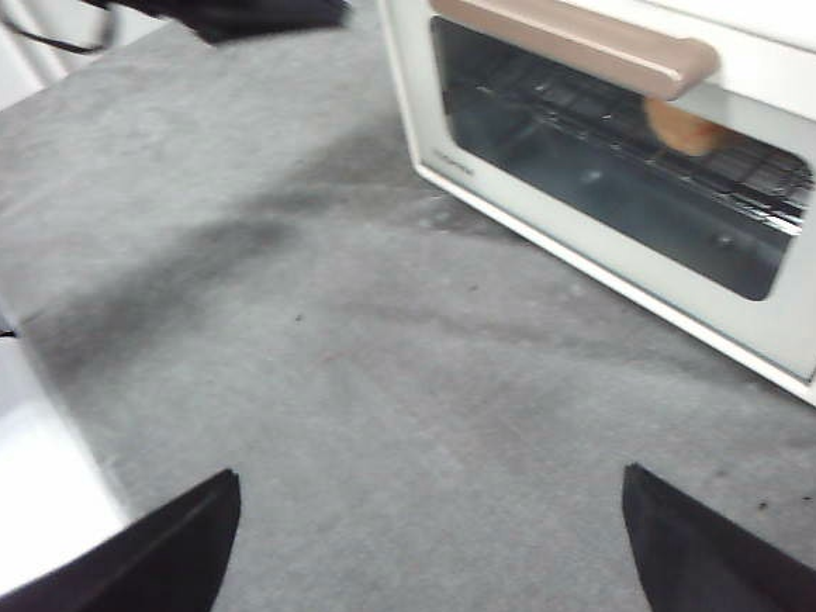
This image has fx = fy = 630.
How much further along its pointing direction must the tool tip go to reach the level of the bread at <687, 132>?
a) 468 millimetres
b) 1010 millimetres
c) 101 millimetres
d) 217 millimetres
d
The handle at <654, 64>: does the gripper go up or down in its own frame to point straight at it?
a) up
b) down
a
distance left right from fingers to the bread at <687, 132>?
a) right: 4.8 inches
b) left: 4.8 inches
a
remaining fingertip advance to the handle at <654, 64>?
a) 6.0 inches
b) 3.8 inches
a
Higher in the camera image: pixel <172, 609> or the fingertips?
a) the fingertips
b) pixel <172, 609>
a
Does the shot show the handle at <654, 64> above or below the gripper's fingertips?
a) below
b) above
b
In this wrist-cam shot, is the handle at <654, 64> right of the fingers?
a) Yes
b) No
a
